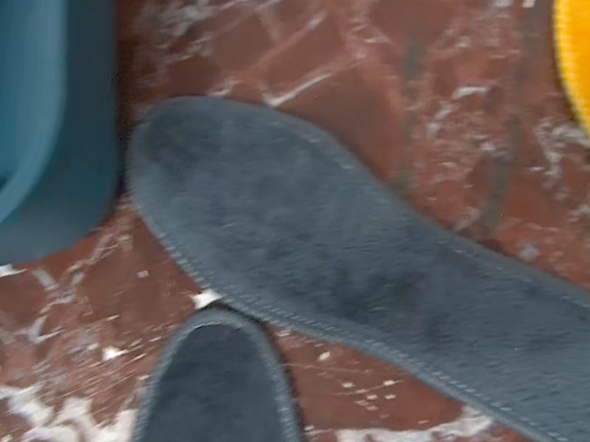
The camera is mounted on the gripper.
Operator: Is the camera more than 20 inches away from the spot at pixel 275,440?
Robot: no
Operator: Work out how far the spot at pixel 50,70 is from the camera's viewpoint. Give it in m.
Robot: 0.210 metres
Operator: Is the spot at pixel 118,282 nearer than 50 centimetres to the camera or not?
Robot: yes
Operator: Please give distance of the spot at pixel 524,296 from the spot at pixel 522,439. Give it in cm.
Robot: 5.5 centimetres
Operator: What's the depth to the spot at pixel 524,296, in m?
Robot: 0.216 metres
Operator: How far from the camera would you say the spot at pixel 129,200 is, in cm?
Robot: 27.6 centimetres
